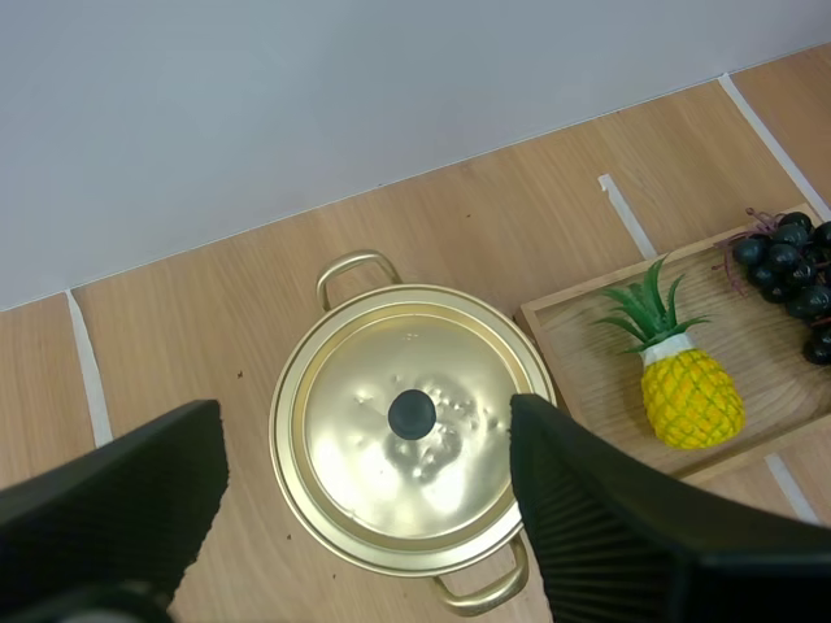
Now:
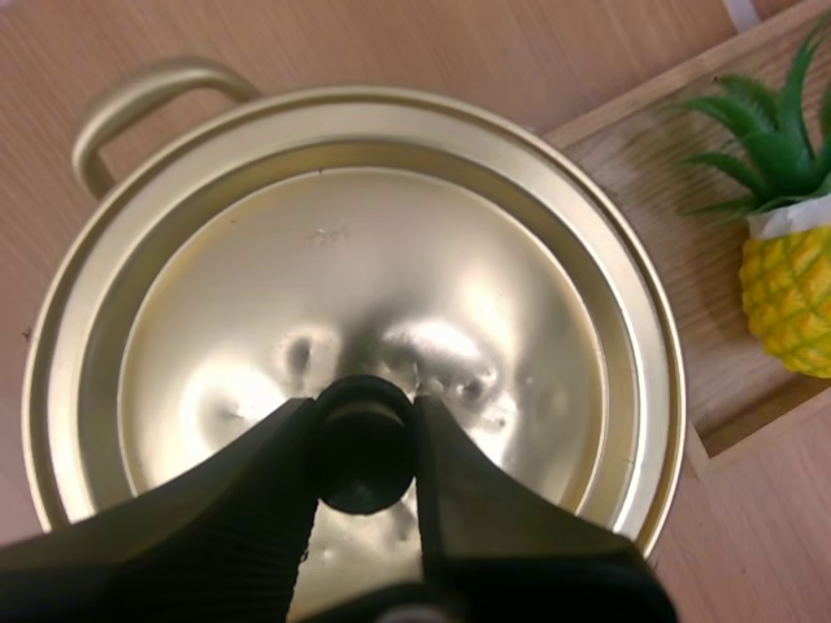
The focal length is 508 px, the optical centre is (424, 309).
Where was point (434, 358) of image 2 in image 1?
[447, 392]
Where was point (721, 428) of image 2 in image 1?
hidden
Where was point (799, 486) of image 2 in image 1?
hidden
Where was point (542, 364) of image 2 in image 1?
[505, 399]
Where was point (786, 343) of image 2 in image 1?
[661, 425]
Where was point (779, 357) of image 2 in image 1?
[663, 438]
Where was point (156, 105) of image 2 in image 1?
[353, 266]
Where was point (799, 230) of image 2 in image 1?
[659, 359]
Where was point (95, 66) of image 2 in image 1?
[306, 251]
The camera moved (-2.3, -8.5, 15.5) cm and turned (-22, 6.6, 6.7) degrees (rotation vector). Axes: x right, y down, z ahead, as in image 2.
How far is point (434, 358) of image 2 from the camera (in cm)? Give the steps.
Match in image 1: (447, 392)
Lens distortion: small
With the camera's turn undone = (447, 392) rotated by (22, -6.6, -6.7) degrees = (386, 195)
Disparity in y = 195 - 358 = -163 px
Pixels from centre = 195 - 309 = -114 px
Depth = (focal length * move down - pixels from centre * move ahead) / disparity = (508 * (-8.5) - (-114) * 15.5) / (-163) = (-4318 - (-1767)) / (-163) = -2551 / (-163) = 15.7 cm
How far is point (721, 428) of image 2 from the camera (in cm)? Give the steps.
Match in image 1: hidden, so can't triangulate
Depth by eye ≈ 23.0 cm
